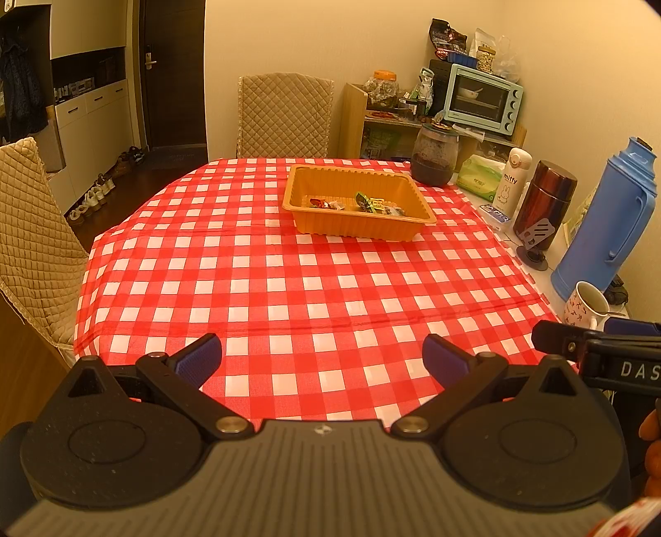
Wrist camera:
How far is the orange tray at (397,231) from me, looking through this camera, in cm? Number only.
55

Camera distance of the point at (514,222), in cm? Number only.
70

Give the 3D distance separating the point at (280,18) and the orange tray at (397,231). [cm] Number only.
134

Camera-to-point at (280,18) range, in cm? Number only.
116

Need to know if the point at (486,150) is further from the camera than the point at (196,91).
No

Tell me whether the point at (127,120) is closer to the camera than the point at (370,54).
No

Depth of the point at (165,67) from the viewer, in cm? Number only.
240

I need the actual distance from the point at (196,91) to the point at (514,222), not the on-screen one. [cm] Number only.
306

